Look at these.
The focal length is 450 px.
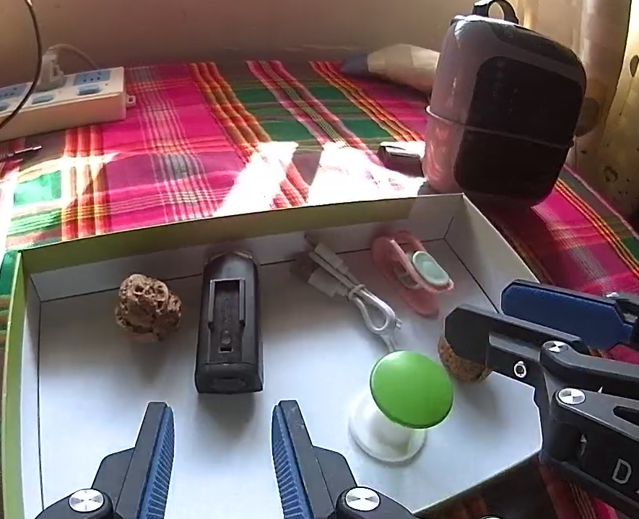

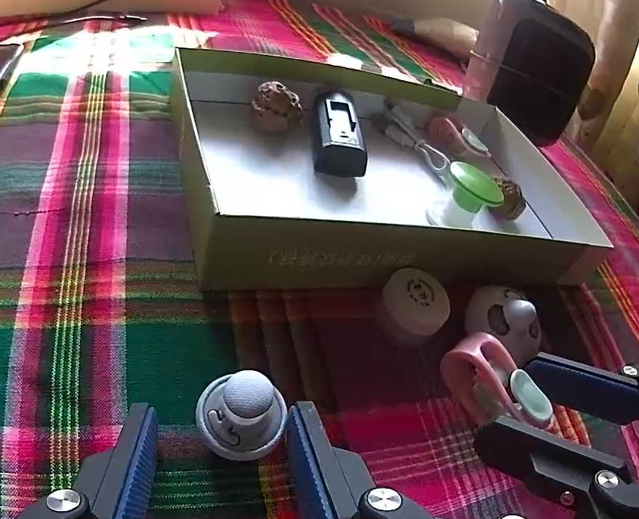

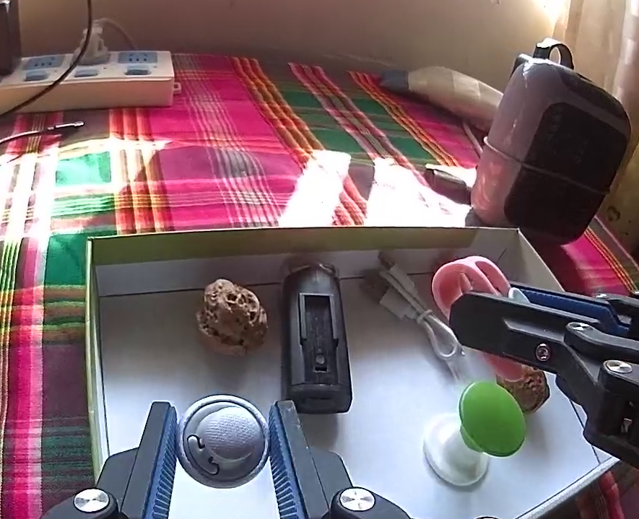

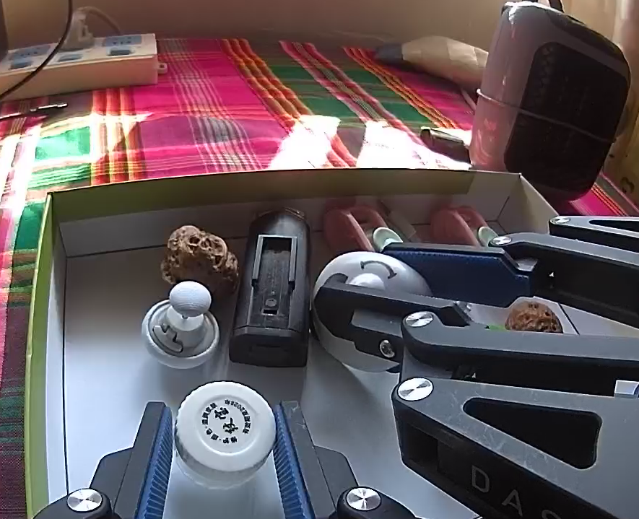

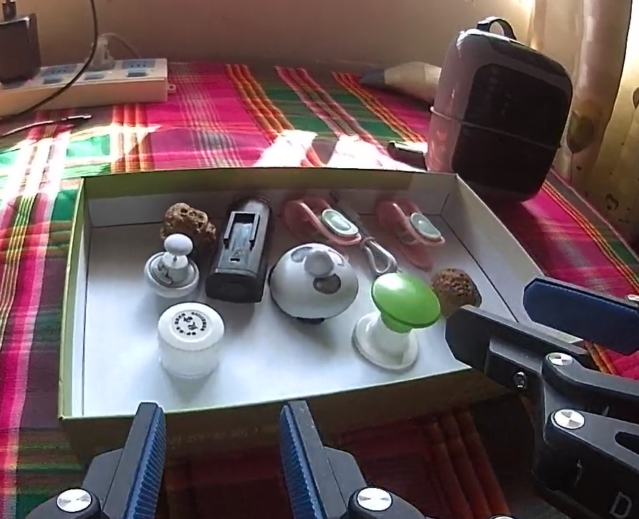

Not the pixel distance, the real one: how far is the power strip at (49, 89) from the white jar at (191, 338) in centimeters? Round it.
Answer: 32 centimetres
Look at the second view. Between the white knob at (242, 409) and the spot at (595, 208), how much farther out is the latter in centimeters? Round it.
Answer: 26 centimetres
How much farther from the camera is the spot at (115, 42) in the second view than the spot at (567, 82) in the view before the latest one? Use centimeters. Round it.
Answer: 5 centimetres
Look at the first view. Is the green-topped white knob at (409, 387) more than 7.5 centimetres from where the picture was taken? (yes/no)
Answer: yes
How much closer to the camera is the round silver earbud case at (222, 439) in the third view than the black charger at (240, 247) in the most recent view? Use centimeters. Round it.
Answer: 12 centimetres
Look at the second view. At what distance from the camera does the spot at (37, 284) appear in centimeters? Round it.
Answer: 13 centimetres
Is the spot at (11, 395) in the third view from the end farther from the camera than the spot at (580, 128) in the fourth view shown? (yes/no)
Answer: no
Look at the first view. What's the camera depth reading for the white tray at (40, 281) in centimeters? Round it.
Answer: 18 centimetres
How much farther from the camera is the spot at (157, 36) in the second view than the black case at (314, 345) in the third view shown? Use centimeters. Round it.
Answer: 14 centimetres
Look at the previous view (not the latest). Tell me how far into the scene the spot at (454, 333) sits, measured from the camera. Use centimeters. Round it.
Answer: 10 centimetres
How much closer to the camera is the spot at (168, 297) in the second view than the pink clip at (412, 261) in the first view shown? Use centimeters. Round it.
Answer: 7 centimetres
